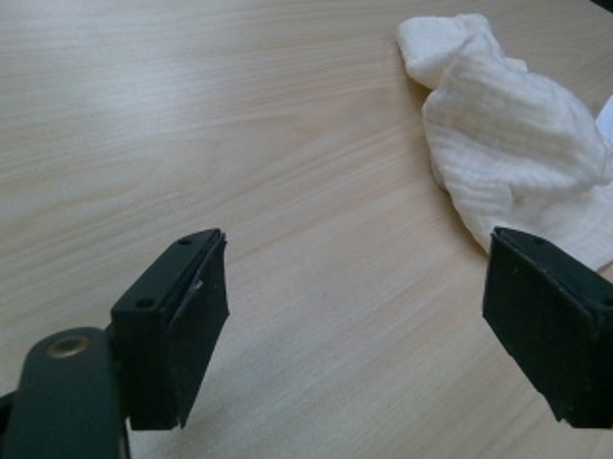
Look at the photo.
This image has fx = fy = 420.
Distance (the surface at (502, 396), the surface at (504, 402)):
0.002 m
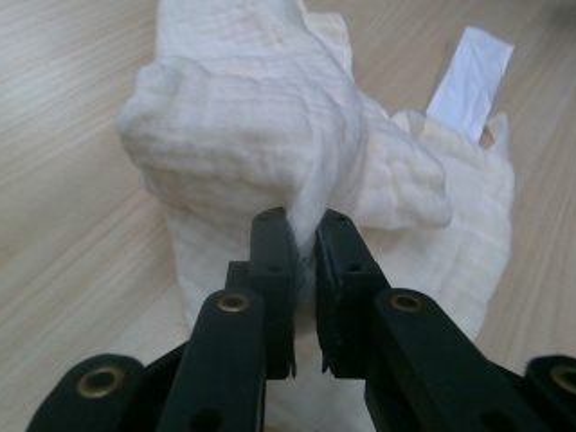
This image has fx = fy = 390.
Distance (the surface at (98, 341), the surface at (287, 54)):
0.132 m
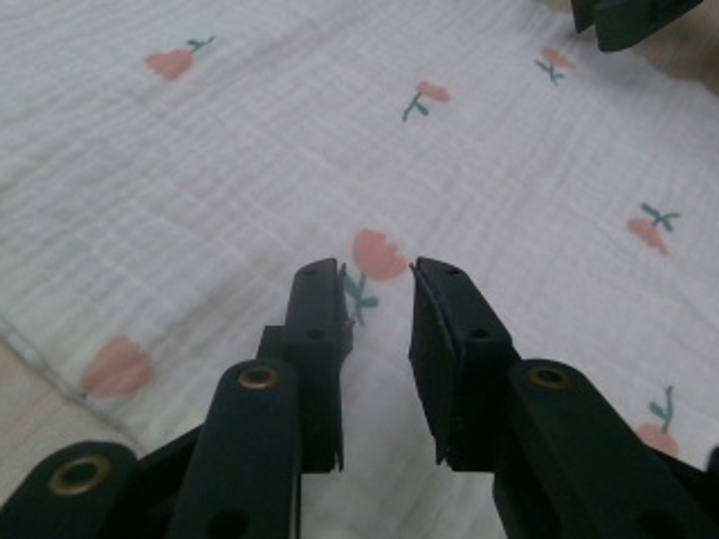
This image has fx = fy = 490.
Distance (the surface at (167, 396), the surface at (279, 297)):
0.039 m
